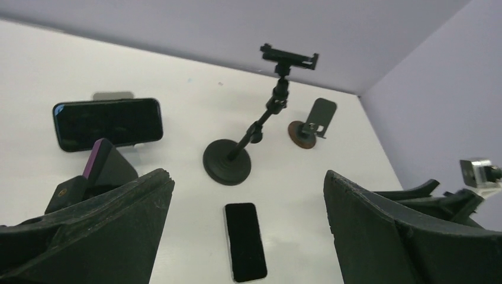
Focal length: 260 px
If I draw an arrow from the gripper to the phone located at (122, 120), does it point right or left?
left
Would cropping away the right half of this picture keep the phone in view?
yes
